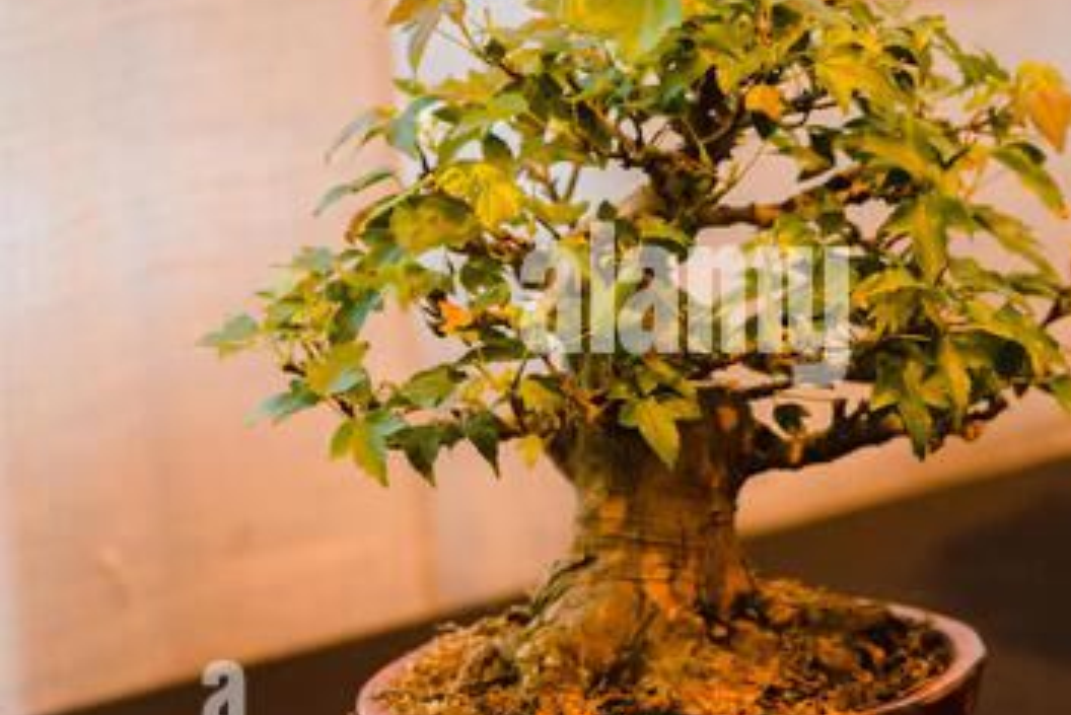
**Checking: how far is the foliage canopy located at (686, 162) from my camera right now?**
61.5 centimetres

